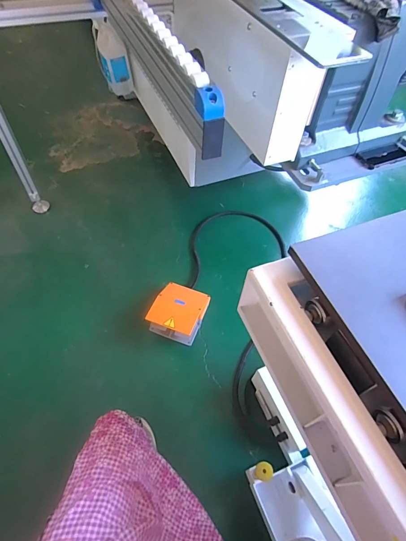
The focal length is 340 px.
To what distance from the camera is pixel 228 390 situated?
1185mm

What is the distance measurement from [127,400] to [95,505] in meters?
0.658

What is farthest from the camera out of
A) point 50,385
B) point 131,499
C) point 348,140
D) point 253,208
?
point 253,208

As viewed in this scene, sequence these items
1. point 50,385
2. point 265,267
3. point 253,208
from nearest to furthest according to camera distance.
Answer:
point 265,267
point 50,385
point 253,208

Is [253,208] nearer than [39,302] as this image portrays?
No

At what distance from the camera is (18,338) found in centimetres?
127.1

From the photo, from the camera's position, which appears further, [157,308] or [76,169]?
[76,169]

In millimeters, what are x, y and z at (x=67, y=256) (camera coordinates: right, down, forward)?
(-595, -62, 1475)

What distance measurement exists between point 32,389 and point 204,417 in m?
0.608

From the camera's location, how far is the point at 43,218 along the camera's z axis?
1.581 meters

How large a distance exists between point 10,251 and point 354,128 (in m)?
1.427

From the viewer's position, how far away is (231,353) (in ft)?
4.074

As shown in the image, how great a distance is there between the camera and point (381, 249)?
0.527 meters

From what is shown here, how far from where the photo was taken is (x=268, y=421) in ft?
3.618

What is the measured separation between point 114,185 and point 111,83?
22.26 inches

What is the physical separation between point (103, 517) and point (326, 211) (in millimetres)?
1835

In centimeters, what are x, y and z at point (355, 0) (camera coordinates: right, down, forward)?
(37.7, -66.7, 83.0)

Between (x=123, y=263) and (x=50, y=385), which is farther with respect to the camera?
(x=123, y=263)

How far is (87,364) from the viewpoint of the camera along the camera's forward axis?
123.6 centimetres

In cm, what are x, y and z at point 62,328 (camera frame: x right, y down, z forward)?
(-55.1, 22.7, 131.4)

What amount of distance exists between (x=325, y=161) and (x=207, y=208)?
2.316 ft

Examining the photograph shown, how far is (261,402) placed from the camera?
1150mm

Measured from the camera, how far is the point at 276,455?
105.7 cm
